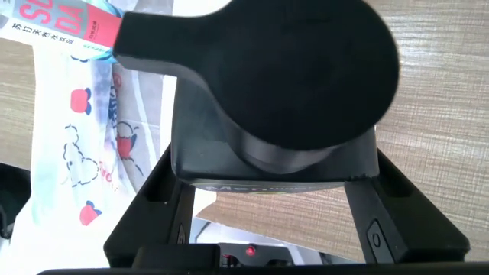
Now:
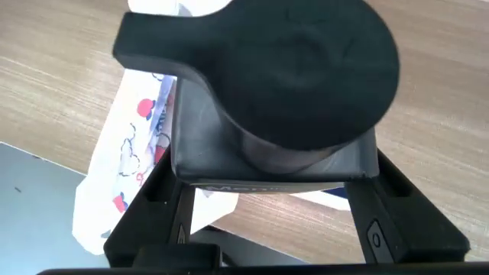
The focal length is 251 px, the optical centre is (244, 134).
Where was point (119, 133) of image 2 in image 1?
[57, 139]
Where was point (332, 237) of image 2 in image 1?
hidden
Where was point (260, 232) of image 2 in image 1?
[256, 223]
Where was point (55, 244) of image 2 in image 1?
hidden
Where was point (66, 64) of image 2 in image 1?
[17, 66]
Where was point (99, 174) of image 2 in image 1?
[48, 192]
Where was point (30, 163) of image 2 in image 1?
hidden
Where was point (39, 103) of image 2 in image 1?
[11, 115]
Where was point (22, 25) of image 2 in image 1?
out of view
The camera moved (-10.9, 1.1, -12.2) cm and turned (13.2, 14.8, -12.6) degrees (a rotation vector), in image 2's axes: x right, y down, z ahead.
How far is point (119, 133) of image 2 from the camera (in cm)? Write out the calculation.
Match in image 1: (57, 139)
Lens distortion: small
Corrected for the turn = (57, 139) rotated by (-13.2, -14.8, 12.6) degrees = (-77, 145)
Parallax in x = -77 - 119 = -196 px
Pixels from centre = -77 - 244 = -321 px
Depth = (focal length * move right - pixels from centre * move ahead) / parallax = (251 * (-10.9) - (-321) * (-12.2)) / (-196) = (-2735.9 - 3916.2) / (-196) = -6652.1 / (-196) = 33.9 cm
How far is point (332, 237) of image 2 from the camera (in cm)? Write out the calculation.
Match in image 1: hidden, so can't triangulate
Estimated depth ~ 36.5 cm
